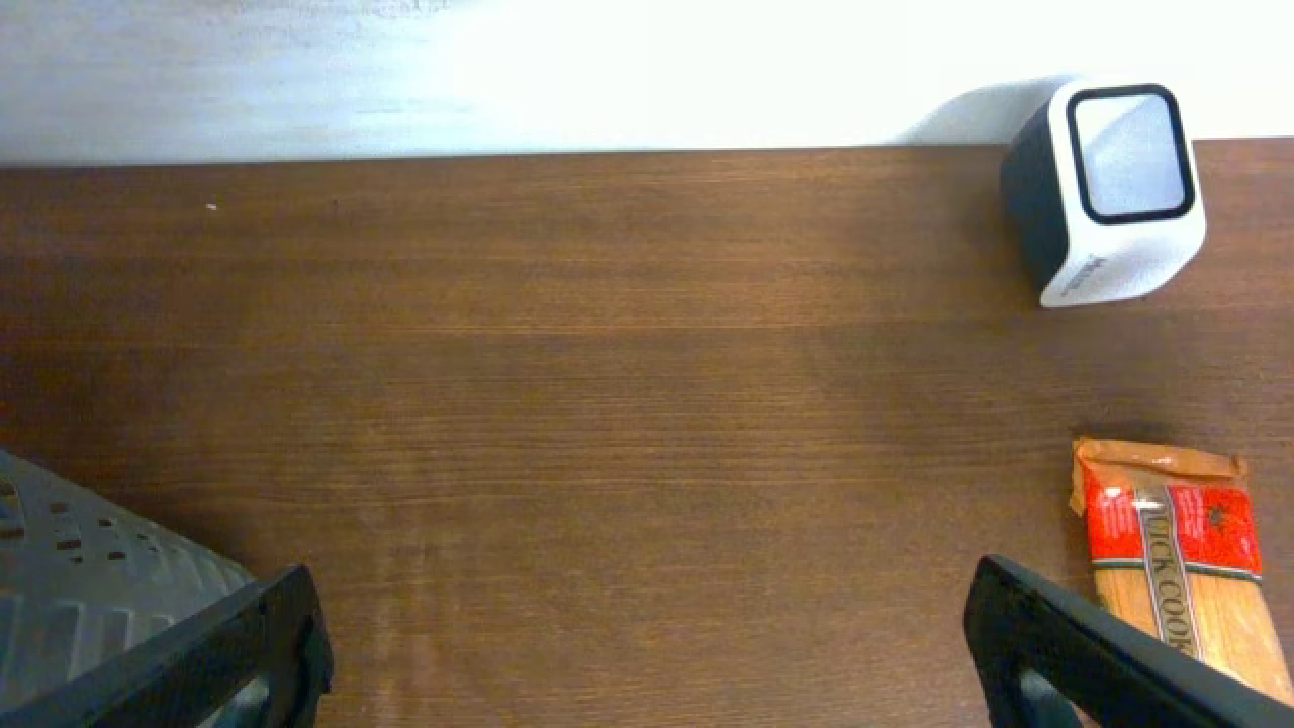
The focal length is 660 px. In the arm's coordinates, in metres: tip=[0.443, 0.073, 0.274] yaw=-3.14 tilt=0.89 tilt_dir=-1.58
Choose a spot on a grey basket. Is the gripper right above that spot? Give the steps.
Grey basket: pixel (106, 577)
Spot straight below the gripper: (640, 651)
Error right in the image ~ -0.180 m
Error up in the image ~ 0.016 m
Image right, in the arm's axes = (cos(yaw), sin(yaw)) = (cos(-3.14), sin(-3.14)) = (-1.000, -0.002)
Image up, in the arm's axes = (-sin(yaw), cos(yaw)) = (0.002, -1.000)
Move = error right * image right + error up * image up = -0.180 * (-1.000, -0.002) + 0.016 * (0.002, -1.000) = (0.180, -0.016) m
New position = tip + move = (0.443, 0.073) + (0.180, -0.016) = (0.623, 0.057) m
Length of the move = sqrt(0.180**2 + (-0.016)**2) = 0.181 m
Lined up (within 0.02 m)? 0.181 >= 0.02, so no
